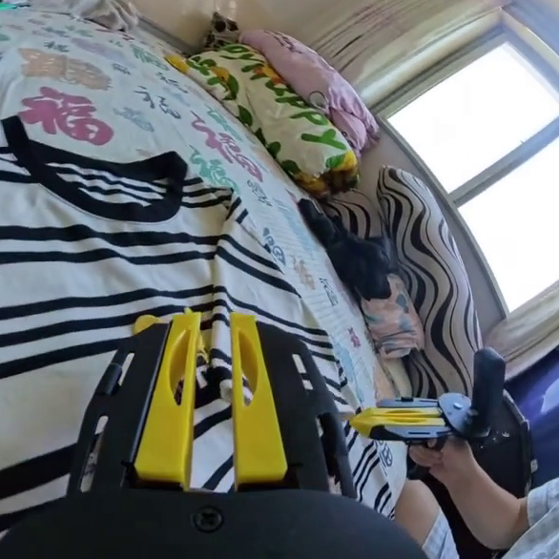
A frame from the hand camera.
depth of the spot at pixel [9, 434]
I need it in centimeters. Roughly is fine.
8 cm
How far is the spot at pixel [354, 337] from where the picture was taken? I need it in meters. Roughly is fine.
0.63 m
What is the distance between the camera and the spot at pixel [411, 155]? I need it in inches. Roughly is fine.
58 in
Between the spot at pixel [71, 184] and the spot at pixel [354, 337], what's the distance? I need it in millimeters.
621 mm
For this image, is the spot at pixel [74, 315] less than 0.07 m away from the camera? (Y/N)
N
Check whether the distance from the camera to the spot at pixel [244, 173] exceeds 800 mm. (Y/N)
N
